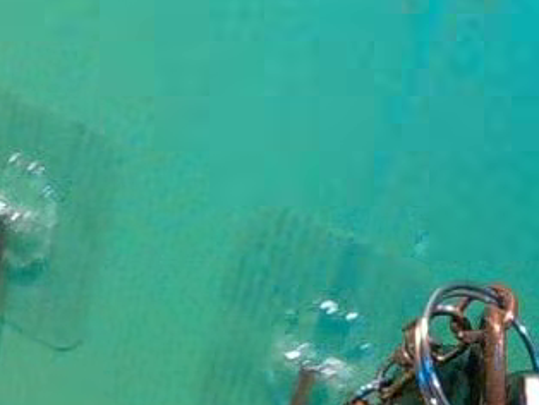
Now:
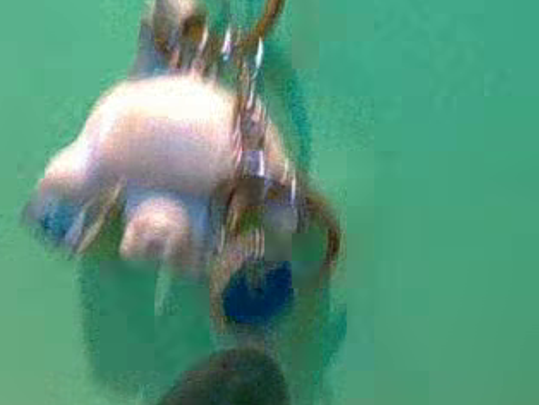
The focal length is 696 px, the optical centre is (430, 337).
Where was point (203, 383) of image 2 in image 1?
on the gripper
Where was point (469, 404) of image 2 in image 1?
out of view
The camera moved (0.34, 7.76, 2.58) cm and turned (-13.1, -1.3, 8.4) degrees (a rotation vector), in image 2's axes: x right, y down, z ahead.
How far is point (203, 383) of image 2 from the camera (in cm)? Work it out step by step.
Match in image 1: it moves with the camera, so can't triangulate
Depth: about 8.5 cm
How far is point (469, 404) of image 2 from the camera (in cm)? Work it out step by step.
Match in image 1: out of view, so can't triangulate
Depth: about 14.9 cm
